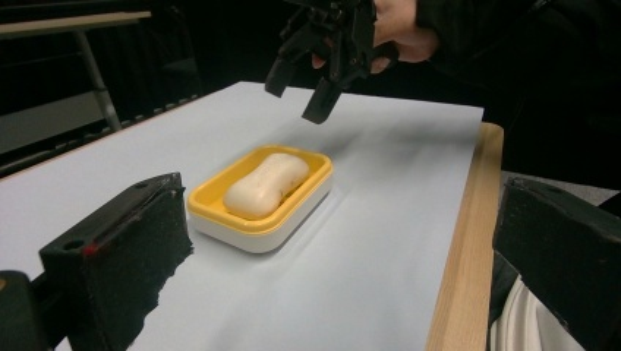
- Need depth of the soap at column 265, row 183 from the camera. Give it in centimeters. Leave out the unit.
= 27.9
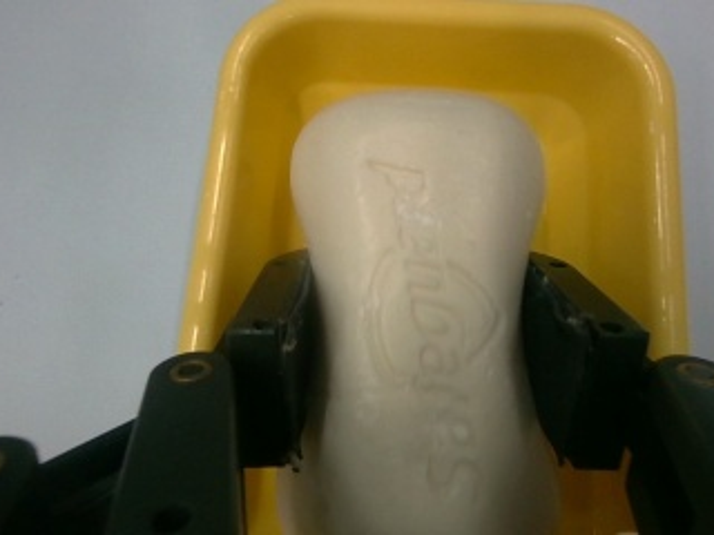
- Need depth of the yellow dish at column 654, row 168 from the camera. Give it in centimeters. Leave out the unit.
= 9.2
